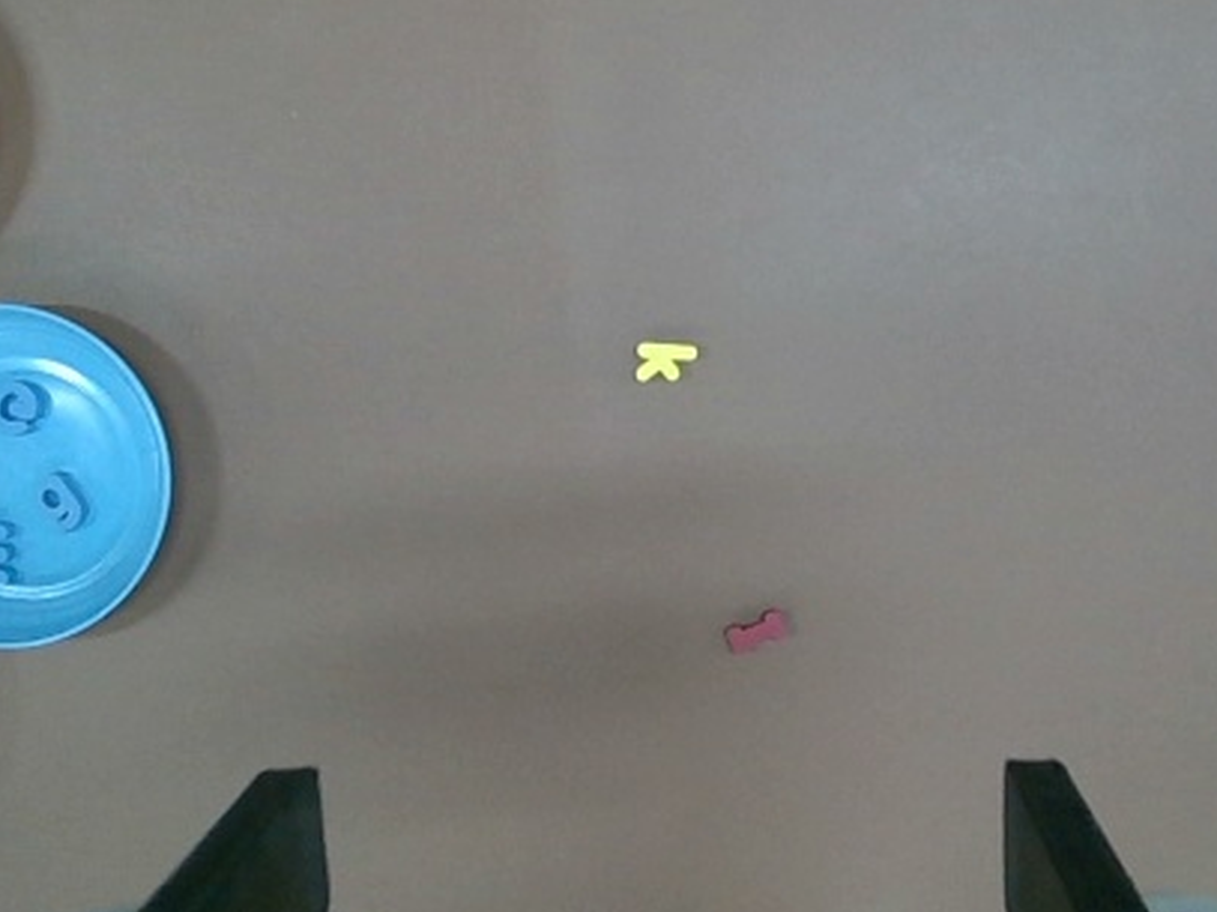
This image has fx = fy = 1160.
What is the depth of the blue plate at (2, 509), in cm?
67.4
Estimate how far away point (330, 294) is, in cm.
66.8
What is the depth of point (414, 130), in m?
0.661
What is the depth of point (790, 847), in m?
0.677
